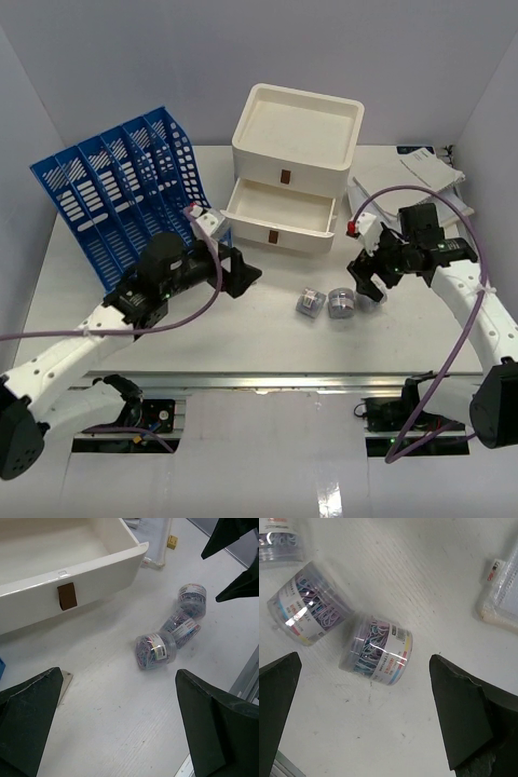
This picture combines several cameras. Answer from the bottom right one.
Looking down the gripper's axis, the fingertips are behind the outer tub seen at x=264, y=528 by 9 centimetres.
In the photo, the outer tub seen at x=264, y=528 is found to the left of the gripper.
